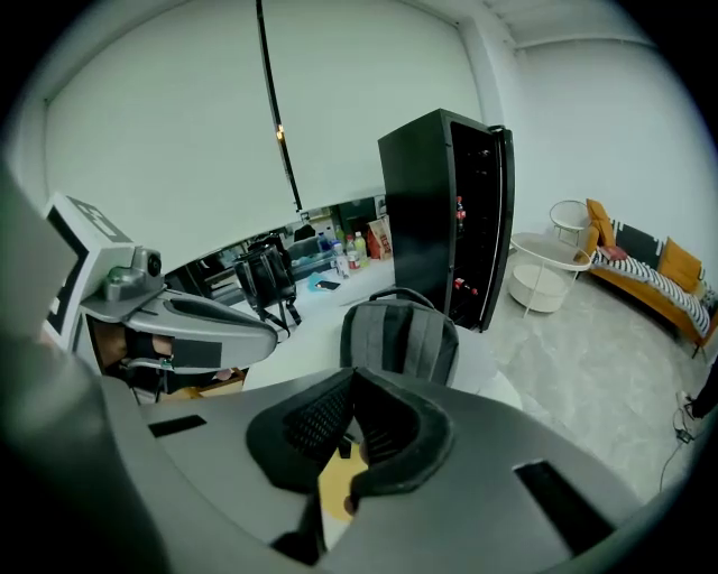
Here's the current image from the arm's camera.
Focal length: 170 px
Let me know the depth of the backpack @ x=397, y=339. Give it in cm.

around 35.2 cm

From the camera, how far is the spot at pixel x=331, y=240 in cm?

around 133.1 cm

